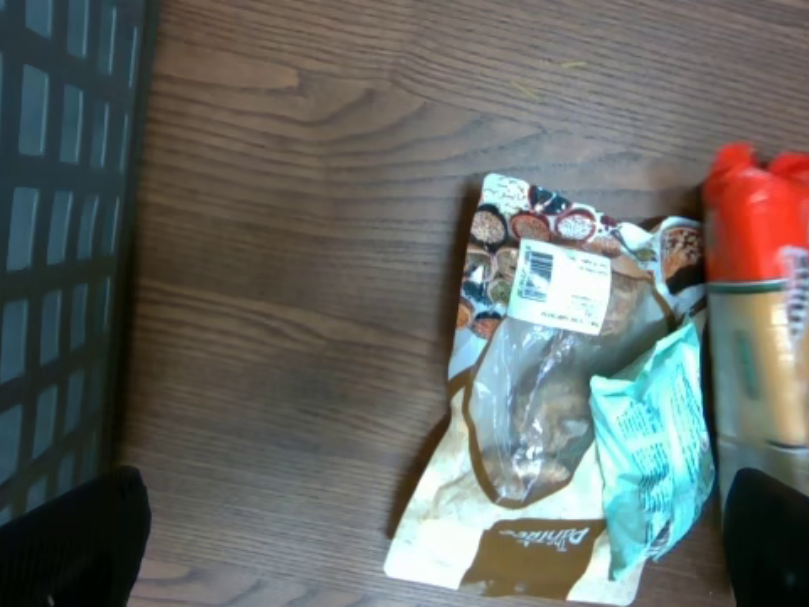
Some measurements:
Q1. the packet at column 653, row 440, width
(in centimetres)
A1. 5.8 centimetres

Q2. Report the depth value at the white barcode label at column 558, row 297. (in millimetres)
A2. 275 millimetres

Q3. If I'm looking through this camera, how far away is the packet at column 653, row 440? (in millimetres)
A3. 274 millimetres

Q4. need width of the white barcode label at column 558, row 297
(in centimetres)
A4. 4.9 centimetres

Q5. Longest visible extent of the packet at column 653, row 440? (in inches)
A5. 4.3 inches

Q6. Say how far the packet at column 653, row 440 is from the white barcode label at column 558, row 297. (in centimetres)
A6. 8.6 centimetres

